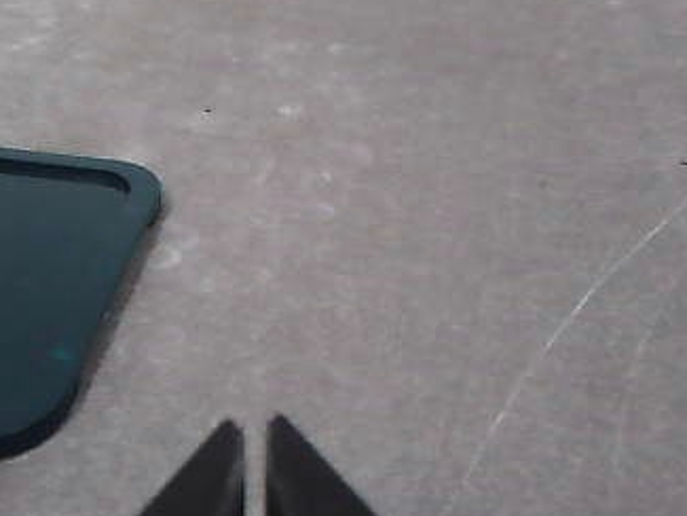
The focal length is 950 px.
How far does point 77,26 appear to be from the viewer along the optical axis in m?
0.528

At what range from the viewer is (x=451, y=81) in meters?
0.511

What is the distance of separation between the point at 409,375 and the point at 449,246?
0.080 metres

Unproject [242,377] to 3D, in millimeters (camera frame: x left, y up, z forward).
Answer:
(33, -38, 305)

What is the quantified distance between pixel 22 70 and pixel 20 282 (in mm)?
188

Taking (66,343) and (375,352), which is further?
(375,352)

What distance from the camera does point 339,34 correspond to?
55.1 centimetres

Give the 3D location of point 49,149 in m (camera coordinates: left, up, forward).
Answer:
(0.130, 0.048, 0.411)

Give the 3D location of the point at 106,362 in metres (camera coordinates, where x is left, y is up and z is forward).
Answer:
(0.076, -0.034, 0.304)

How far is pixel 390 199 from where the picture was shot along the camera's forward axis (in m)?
0.405

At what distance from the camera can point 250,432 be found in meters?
0.287

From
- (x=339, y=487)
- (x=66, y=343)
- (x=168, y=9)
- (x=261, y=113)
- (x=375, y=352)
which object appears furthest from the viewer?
(x=168, y=9)

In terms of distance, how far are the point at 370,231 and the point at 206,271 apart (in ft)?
0.236

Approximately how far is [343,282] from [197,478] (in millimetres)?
252

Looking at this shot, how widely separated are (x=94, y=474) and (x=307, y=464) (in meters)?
0.176

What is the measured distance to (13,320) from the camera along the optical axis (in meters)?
0.309

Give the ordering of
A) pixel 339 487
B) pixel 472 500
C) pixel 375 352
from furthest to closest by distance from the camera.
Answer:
1. pixel 375 352
2. pixel 472 500
3. pixel 339 487

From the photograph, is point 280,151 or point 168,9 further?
point 168,9

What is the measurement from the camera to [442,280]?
36.2 cm

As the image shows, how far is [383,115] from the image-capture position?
472 mm

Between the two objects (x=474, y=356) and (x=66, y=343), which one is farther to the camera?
(x=474, y=356)

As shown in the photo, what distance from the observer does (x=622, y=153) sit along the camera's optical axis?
461 millimetres

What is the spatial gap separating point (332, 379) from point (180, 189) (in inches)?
5.03
